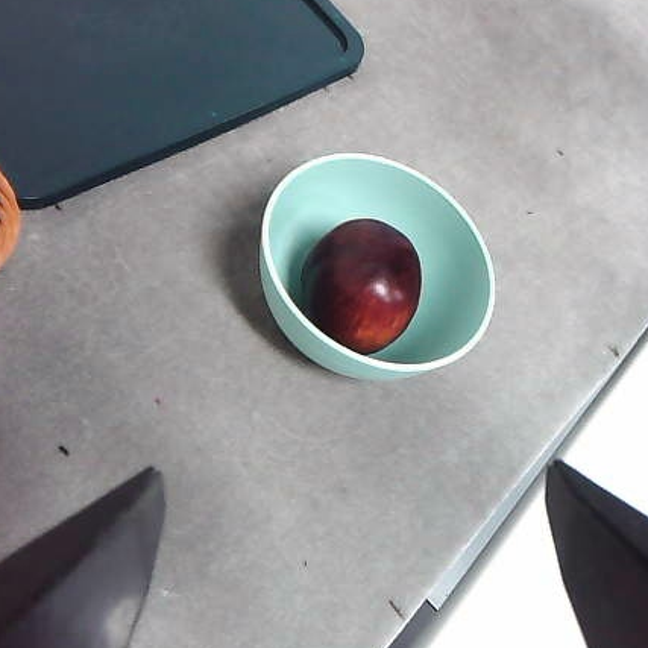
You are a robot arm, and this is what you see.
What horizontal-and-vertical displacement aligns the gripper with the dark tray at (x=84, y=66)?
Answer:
left by 15.0 centimeters and up by 6.8 centimeters
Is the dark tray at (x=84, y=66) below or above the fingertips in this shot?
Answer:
above
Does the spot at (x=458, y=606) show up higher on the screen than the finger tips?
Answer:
no
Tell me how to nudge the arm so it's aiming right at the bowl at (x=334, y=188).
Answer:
left by 1.3 centimeters and up by 0.8 centimeters
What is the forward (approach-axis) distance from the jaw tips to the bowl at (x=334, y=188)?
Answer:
26.0 centimeters
